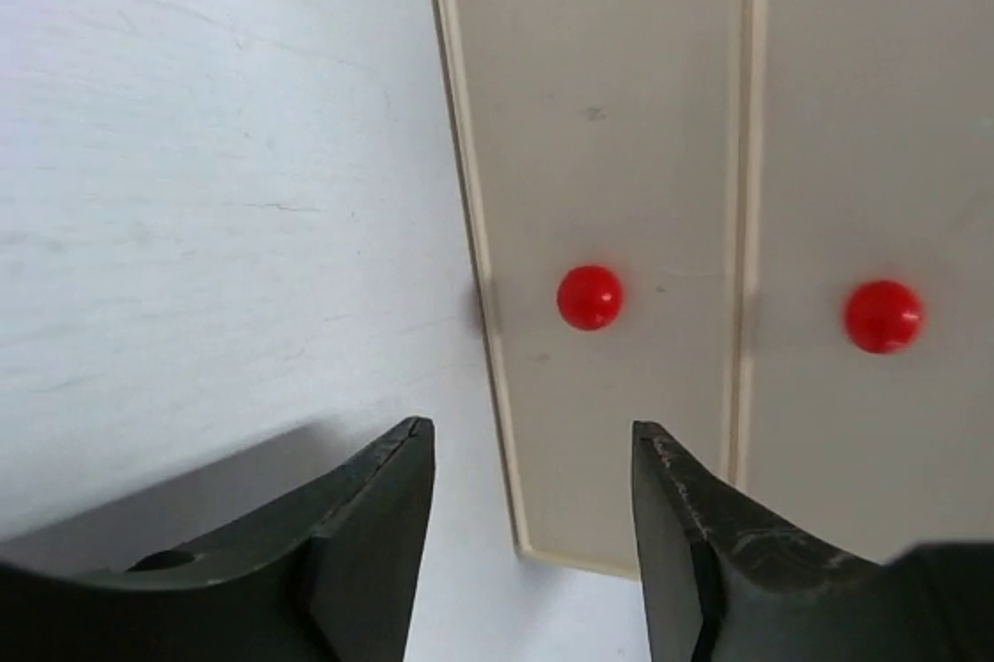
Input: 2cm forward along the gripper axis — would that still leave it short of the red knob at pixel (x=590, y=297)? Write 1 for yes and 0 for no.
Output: 1
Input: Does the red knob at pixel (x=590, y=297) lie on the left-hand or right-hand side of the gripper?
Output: right
